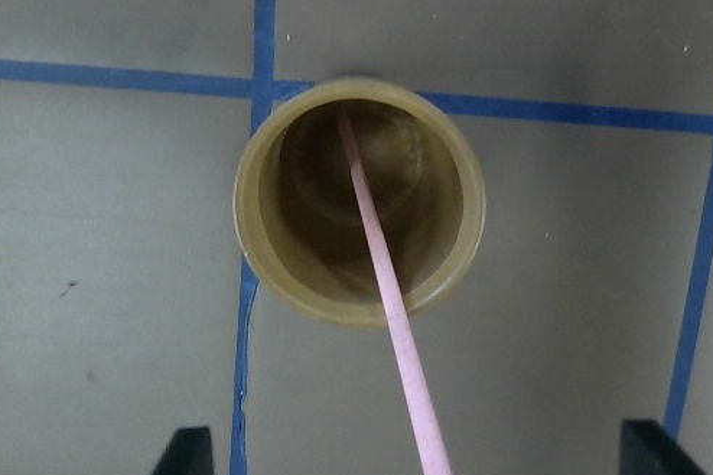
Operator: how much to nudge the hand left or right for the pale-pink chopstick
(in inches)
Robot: 0.3 inches to the right
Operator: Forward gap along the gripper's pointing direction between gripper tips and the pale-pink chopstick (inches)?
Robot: about 0.8 inches
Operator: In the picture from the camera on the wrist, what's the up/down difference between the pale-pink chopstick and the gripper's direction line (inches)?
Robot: 0.6 inches down
